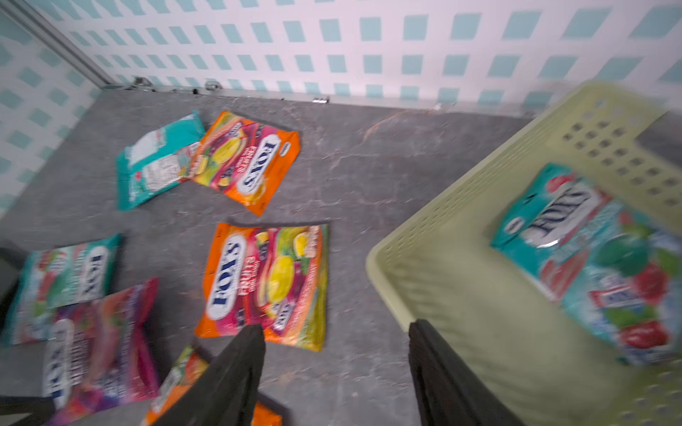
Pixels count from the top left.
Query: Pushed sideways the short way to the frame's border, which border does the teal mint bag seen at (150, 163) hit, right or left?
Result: Left
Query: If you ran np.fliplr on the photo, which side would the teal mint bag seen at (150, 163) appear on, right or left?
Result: Right
